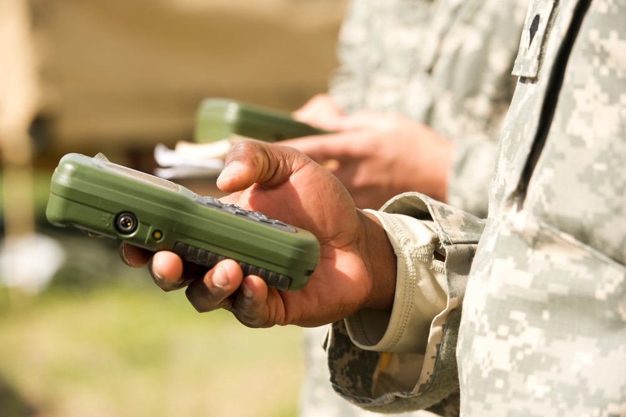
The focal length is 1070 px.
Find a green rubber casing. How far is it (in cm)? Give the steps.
Position in the image: (177, 221)
Opposite edges: (51, 182), (316, 263)
Span in the image = sqrt((316 - 51)^2 + (263 - 182)^2) = 277 px
True span: about 15.2 cm
Depth = focal length * true span / span in the image = 1070 * 15.2 / 277 = 58.7 cm
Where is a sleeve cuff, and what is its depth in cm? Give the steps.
Position in the image: (408, 291)
Opposite edges: (390, 350), (423, 221)
Span in the image = sqrt((423 - 390)^2 + (350 - 221)^2) = 133 px
True span: about 8.2 cm
Depth = focal length * true span / span in the image = 1070 * 8.2 / 133 = 66.0 cm
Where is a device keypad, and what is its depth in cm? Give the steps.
Position in the image: (243, 212)
Opposite edges: (195, 196), (296, 230)
Span in the image = sqrt((296 - 195)^2 + (230 - 196)^2) = 107 px
True span: about 6.0 cm
Depth = focal length * true span / span in the image = 1070 * 6.0 / 107 = 60.0 cm
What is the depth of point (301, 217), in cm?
65.1
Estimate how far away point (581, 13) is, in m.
0.54
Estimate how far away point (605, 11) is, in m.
0.53
